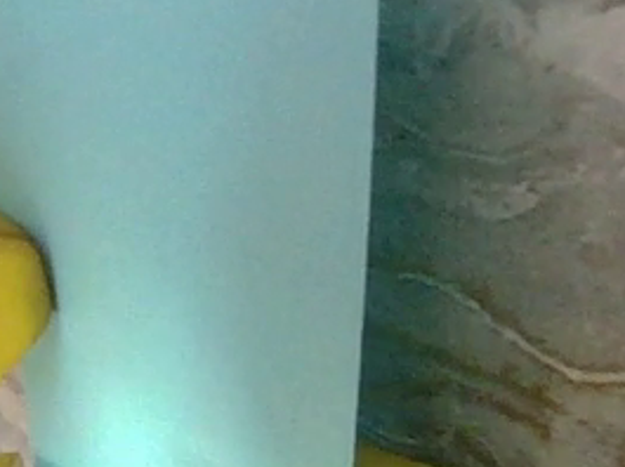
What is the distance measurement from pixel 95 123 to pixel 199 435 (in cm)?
4.0

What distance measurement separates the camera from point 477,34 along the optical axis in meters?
0.077

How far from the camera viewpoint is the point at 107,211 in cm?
11.9

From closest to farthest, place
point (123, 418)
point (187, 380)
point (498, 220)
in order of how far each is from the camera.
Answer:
point (498, 220) → point (187, 380) → point (123, 418)

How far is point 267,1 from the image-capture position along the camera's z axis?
79 mm

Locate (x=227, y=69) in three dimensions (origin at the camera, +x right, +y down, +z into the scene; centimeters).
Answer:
(-0.8, -1.6, 8.7)

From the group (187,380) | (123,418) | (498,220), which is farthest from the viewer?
(123,418)

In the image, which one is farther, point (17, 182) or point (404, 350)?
point (17, 182)

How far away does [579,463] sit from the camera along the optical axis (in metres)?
0.085

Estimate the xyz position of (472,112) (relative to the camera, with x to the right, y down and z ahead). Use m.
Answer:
(0.013, -0.010, 0.080)

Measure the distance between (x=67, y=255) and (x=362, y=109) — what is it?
73 mm

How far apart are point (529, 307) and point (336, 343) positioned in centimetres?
1.7

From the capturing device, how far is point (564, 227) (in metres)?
0.078

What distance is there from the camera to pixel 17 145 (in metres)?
0.134

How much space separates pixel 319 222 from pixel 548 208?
18 millimetres

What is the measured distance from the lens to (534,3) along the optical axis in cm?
7.3

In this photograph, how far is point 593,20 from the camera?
7.1 centimetres

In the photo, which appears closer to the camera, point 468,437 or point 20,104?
point 468,437

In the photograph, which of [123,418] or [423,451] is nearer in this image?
[423,451]

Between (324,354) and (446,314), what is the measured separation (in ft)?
0.043

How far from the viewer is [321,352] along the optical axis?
3.32 inches

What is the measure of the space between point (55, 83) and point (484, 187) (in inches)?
2.51

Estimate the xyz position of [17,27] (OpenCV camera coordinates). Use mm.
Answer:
(-41, -29, 123)
